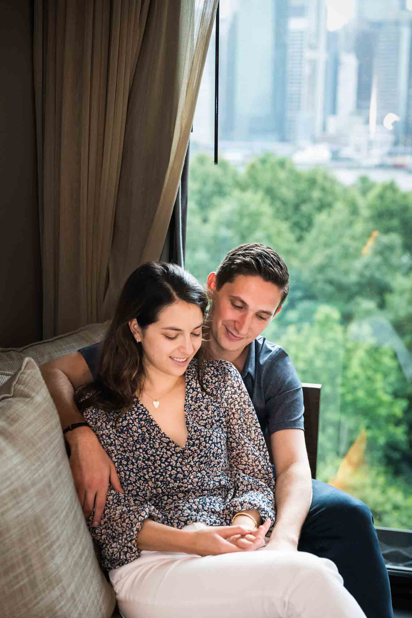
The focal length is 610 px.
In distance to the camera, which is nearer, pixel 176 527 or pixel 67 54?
pixel 176 527

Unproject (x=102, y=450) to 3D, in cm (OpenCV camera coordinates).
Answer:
(-24, 32, 140)

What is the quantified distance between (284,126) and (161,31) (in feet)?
1.82

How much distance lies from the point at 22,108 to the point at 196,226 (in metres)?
0.76

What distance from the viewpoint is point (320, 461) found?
7.91ft

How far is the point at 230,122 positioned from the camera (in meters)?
2.31

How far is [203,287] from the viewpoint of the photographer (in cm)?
151

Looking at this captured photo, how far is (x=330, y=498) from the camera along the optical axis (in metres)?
1.57

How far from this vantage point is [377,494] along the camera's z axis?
238 centimetres

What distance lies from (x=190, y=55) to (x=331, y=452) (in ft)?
5.06

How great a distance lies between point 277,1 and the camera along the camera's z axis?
7.18ft

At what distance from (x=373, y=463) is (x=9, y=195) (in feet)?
5.40

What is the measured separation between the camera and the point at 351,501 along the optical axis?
1.54 metres

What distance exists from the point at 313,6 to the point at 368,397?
4.69ft

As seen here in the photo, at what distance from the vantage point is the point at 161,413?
4.90ft

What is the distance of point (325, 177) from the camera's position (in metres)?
2.25

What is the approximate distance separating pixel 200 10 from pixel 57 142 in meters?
0.66

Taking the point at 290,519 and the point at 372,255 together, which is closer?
the point at 290,519

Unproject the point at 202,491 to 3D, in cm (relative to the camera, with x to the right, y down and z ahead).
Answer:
(-1, 43, 145)

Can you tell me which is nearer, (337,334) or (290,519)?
(290,519)

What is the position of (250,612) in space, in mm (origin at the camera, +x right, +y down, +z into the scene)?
(88, 605, 1220)
